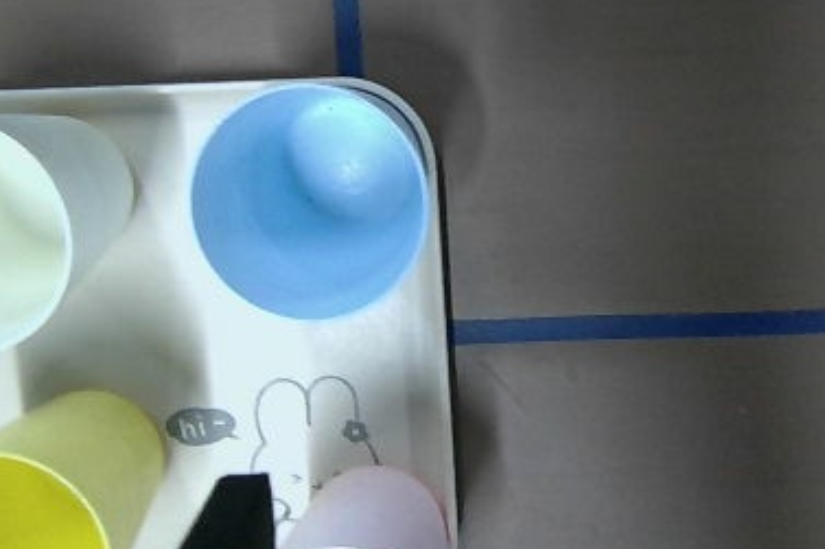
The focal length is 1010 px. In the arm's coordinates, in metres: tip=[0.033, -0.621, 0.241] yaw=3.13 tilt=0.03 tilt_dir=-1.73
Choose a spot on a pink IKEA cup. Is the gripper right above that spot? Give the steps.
Pink IKEA cup: pixel (379, 534)
Going straight down, the gripper lands at: (546, 220)
Error right in the image: about -0.062 m
Error up in the image: about -0.098 m
Image right, in the arm's axes = (cos(yaw), sin(yaw)) = (cos(3.13), sin(3.13)) = (-1.000, 0.012)
Image up, in the arm's axes = (-sin(yaw), cos(yaw)) = (-0.012, -1.000)
Move = error right * image right + error up * image up = -0.062 * (-1.000, 0.012) + (-0.098) * (-0.012, -1.000) = (0.063, 0.097) m
New position = tip + move = (0.033, -0.621) + (0.063, 0.097) = (0.096, -0.524) m
Distance to move = sqrt(0.063^2 + 0.097^2) = 0.116 m
Lined up (within 0.02 m)? 0.116 >= 0.02, so no
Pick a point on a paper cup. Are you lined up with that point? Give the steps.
Paper cup: pixel (14, 534)
Going straight down, the gripper lands at: (546, 220)
Error right in the image: about -0.207 m
Error up in the image: about -0.112 m
Image right, in the arm's axes = (cos(yaw), sin(yaw)) = (cos(3.13), sin(3.13)) = (-1.000, 0.012)
Image up, in the arm's axes = (-sin(yaw), cos(yaw)) = (-0.012, -1.000)
Move = error right * image right + error up * image up = -0.207 * (-1.000, 0.012) + (-0.112) * (-0.012, -1.000) = (0.208, 0.110) m
New position = tip + move = (0.033, -0.621) + (0.208, 0.110) = (0.241, -0.511) m
Distance to move = sqrt(0.208^2 + 0.110^2) = 0.235 m
Lined up (within 0.02 m)? 0.235 >= 0.02, so no
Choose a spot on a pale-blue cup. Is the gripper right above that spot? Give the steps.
Pale-blue cup: pixel (311, 191)
Going straight down, the gripper lands at: (546, 220)
Error right in the image: about -0.093 m
Error up in the image: about 0.014 m
Image right, in the arm's axes = (cos(yaw), sin(yaw)) = (cos(3.13), sin(3.13)) = (-1.000, 0.012)
Image up, in the arm's axes = (-sin(yaw), cos(yaw)) = (-0.012, -1.000)
Move = error right * image right + error up * image up = -0.093 * (-1.000, 0.012) + 0.014 * (-0.012, -1.000) = (0.093, -0.015) m
New position = tip + move = (0.033, -0.621) + (0.093, -0.015) = (0.126, -0.636) m
Distance to move = sqrt(0.093^2 + (-0.015)^2) = 0.094 m
Lined up (within 0.02 m)? 0.094 >= 0.02, so no
